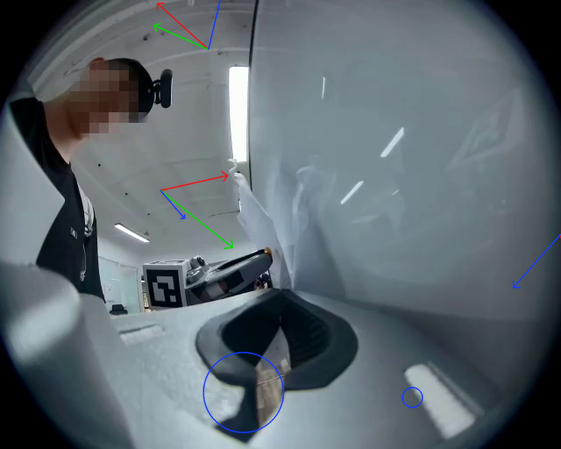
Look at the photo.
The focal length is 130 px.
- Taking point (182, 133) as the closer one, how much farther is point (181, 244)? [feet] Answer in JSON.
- {"value_ft": 7.5}
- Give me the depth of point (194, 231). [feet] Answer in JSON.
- {"value_ft": 13.9}
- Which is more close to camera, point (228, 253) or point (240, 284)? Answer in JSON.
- {"value": "point (240, 284)"}
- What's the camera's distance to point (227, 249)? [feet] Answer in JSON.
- {"value_ft": 14.3}
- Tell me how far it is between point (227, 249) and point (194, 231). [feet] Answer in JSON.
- {"value_ft": 4.5}
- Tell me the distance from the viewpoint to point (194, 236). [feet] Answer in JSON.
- {"value_ft": 13.8}
